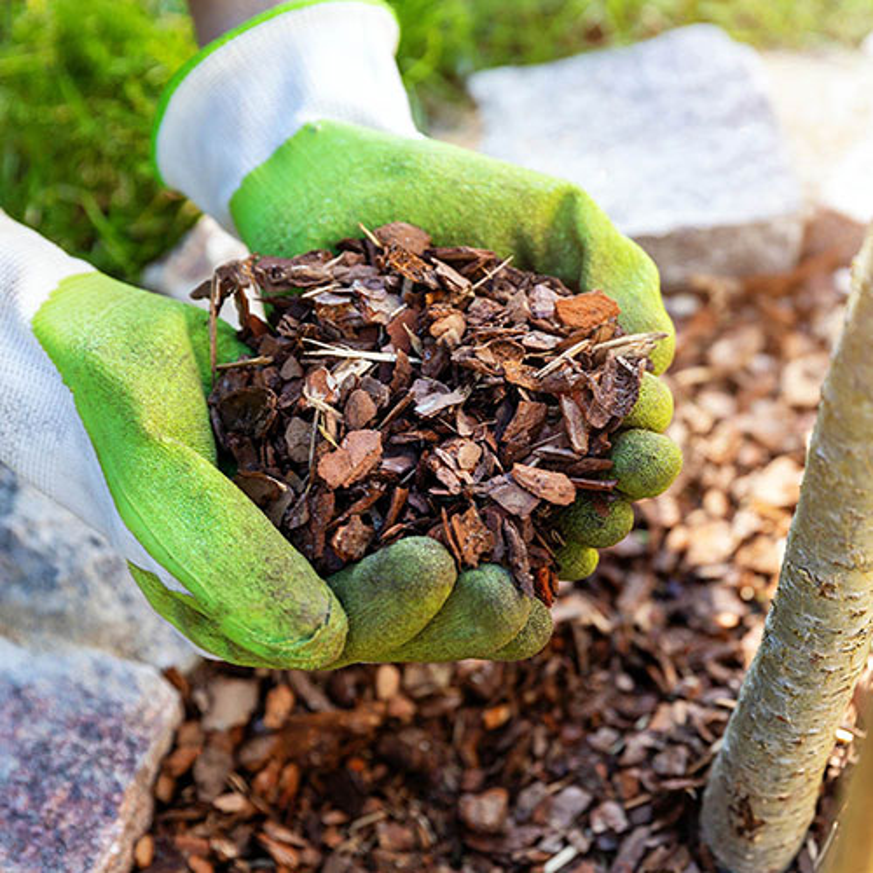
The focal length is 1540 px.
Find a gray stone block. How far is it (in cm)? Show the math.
Location: (660, 147)
Edges: (475, 74), (800, 213)
Span in pixels = sqrt((800 - 475)^2 + (213 - 74)^2) = 353 px
Actual span ≈ 18.0 cm
Distance from the camera = focal length * actual span / span in pixels = 1540 * 18.0 / 353 = 78.5 cm
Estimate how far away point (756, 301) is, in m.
0.742
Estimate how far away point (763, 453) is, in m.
0.667
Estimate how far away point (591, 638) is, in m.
0.591
